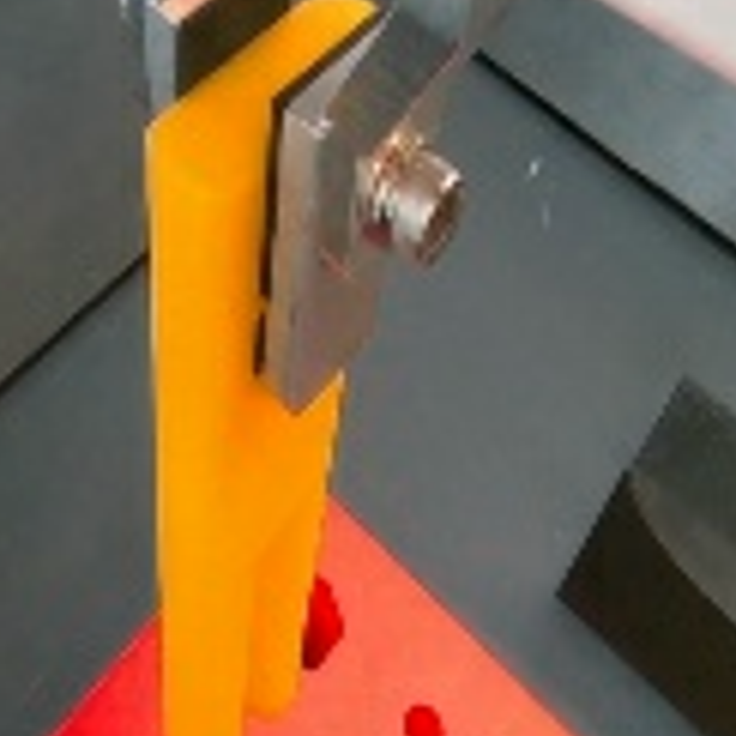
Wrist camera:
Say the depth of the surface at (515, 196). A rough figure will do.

59 cm

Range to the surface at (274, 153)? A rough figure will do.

13 cm

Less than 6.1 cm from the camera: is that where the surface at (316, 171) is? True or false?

false

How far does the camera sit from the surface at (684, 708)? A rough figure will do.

44 cm

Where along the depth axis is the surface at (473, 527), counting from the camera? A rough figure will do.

47 cm

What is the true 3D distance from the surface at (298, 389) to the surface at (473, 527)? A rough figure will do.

34 cm

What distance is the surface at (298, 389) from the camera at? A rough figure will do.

14 cm

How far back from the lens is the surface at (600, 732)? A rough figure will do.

43 cm

